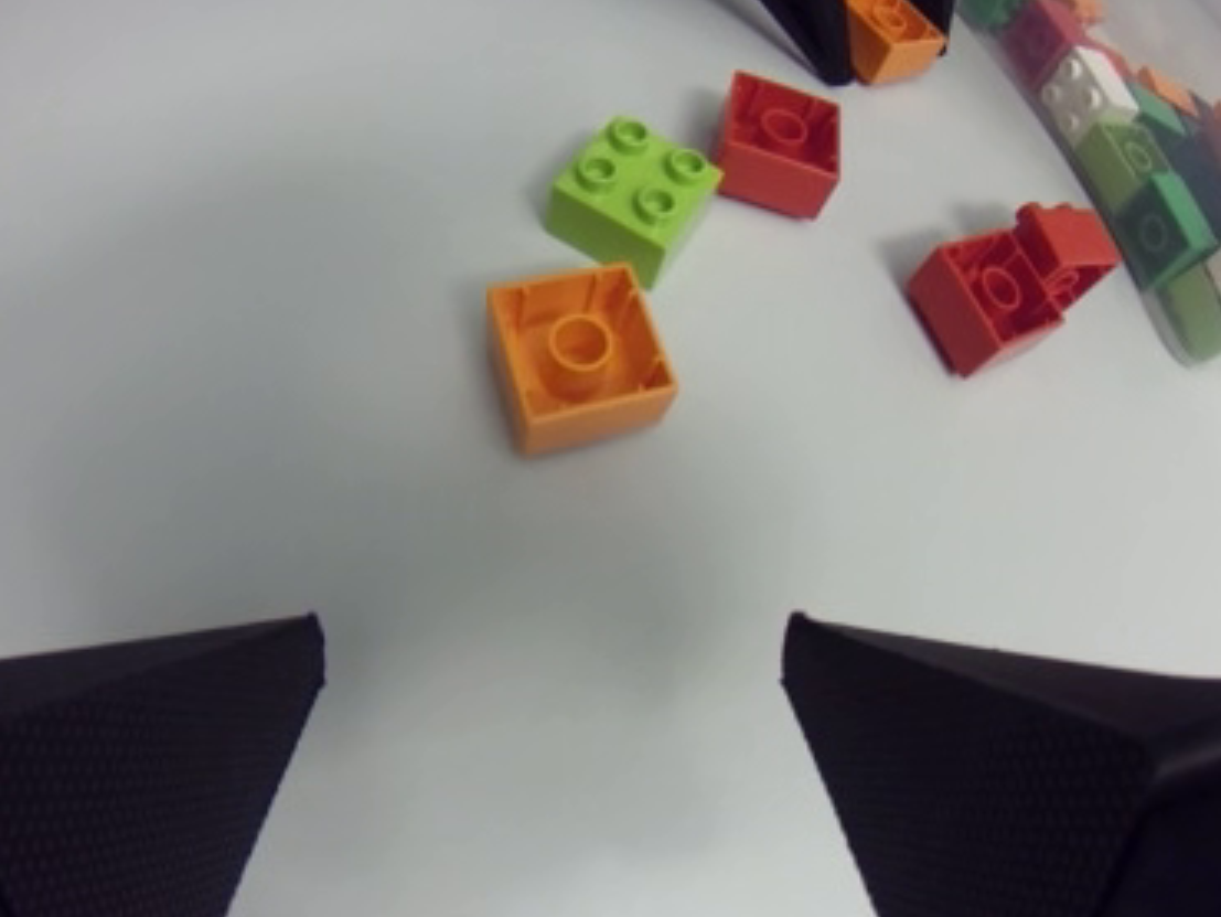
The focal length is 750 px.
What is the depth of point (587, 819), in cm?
13.8
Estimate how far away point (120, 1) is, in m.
0.212
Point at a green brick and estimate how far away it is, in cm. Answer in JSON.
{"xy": [633, 193], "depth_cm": 17.2}
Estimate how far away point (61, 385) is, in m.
0.157
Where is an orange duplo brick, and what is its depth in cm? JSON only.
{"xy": [587, 385], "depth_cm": 15.2}
